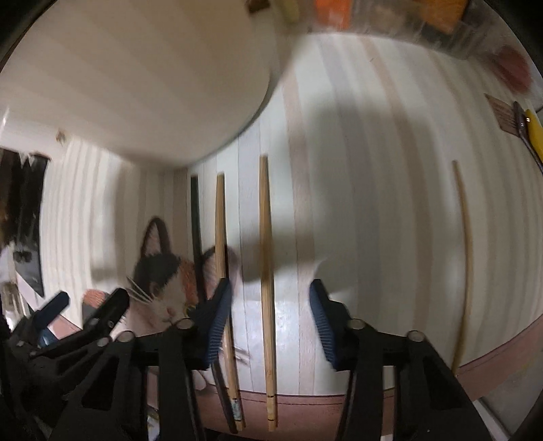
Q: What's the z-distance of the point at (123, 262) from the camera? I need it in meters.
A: 0.202 meters
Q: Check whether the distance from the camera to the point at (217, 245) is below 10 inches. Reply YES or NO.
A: YES
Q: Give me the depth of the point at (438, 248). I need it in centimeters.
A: 13.9 centimeters
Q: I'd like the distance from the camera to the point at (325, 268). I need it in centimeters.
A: 16.1 centimeters
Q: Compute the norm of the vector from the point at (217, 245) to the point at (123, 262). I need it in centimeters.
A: 13.6 centimeters
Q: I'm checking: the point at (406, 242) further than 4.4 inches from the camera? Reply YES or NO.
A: YES
